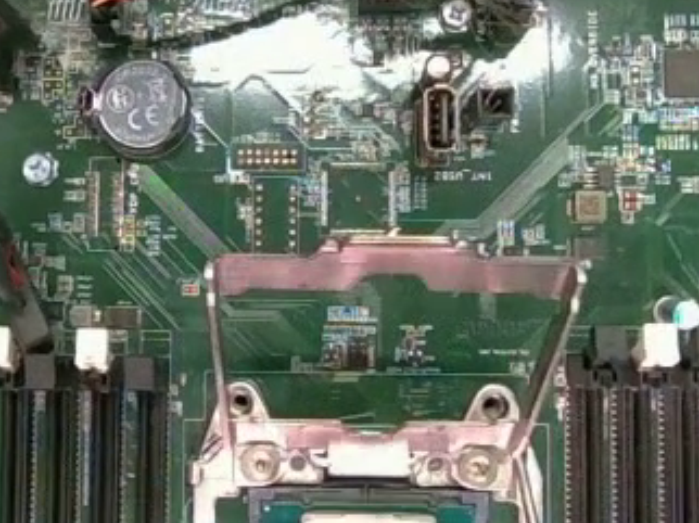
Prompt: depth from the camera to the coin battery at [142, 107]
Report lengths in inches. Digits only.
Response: 7.4

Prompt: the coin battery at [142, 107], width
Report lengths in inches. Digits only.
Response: 0.9

